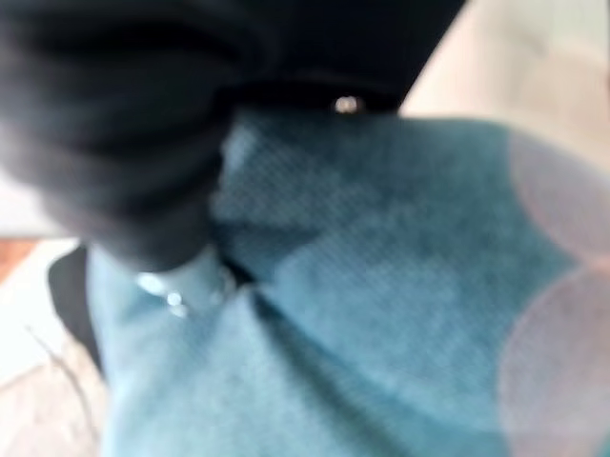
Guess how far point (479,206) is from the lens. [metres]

0.116 m

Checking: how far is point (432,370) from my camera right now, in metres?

0.098 m

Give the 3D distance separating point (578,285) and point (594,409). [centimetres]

4.4 cm

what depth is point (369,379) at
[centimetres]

10.3 cm

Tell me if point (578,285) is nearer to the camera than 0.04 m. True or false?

false

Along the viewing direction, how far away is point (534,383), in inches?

3.9 in

